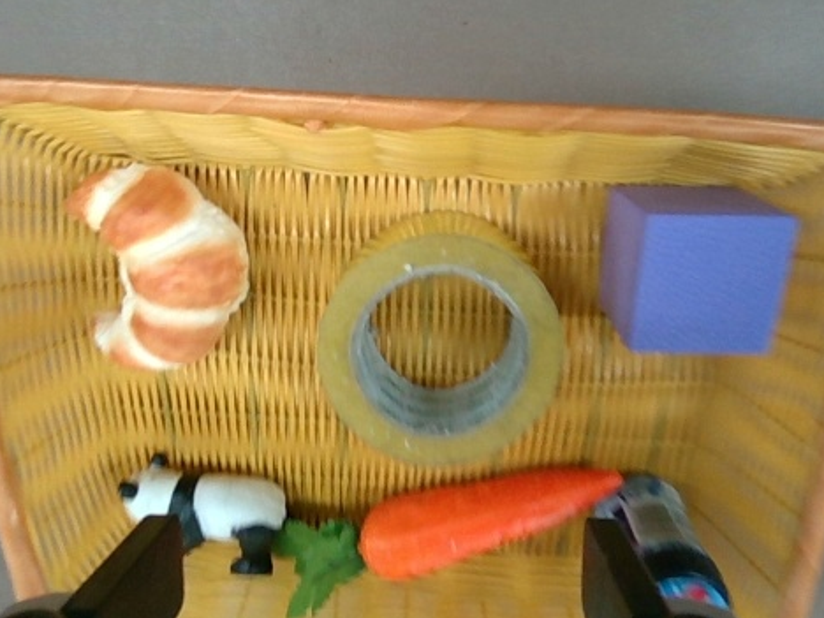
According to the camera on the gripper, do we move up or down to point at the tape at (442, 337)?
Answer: Up
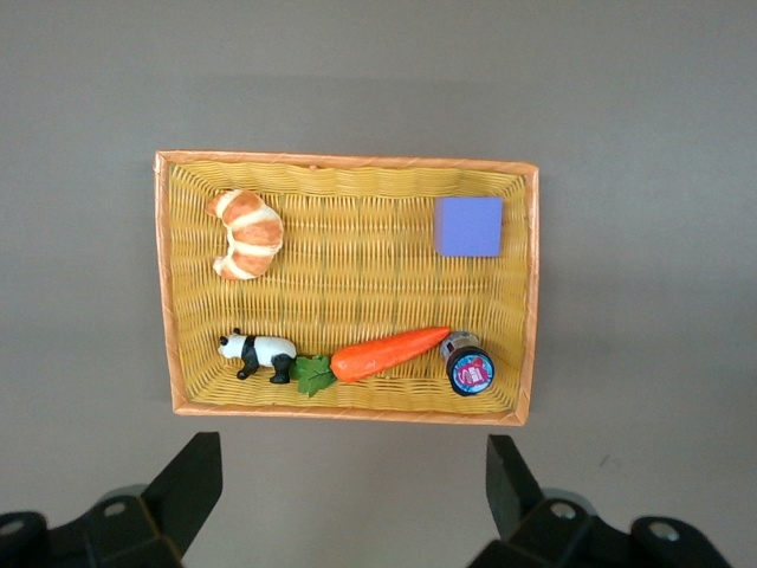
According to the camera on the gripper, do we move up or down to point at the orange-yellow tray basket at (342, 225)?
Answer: Up
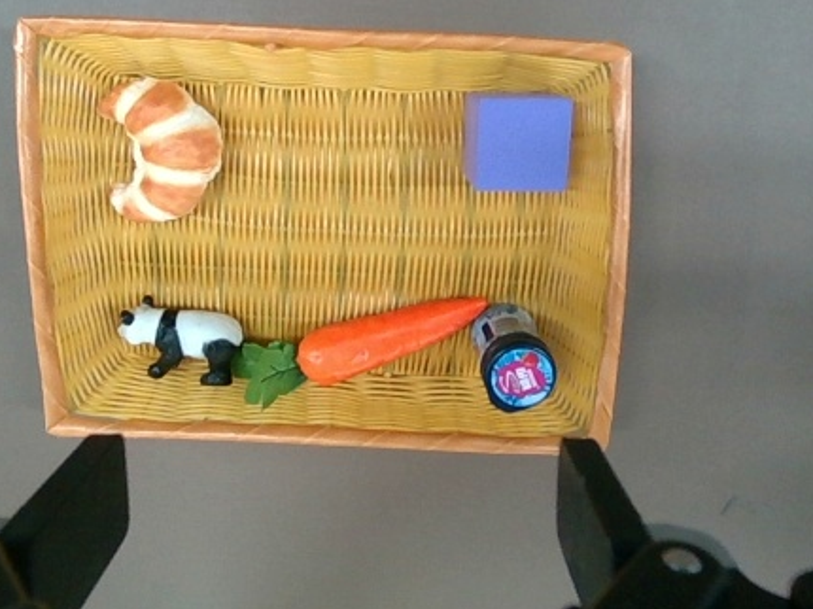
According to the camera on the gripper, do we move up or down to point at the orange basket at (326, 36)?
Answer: Up
